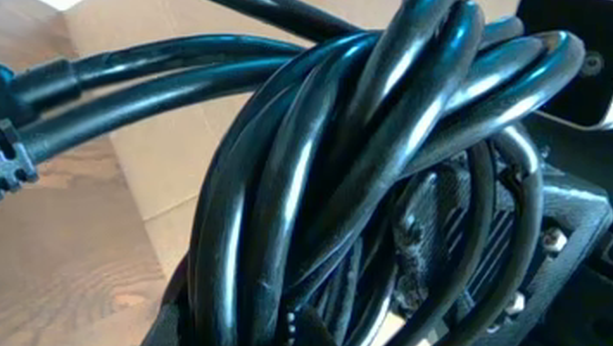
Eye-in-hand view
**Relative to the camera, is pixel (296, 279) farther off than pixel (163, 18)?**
no

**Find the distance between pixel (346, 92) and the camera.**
about 3.9 inches

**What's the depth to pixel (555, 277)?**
about 6.8 inches

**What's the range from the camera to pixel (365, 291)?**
about 5.4 inches

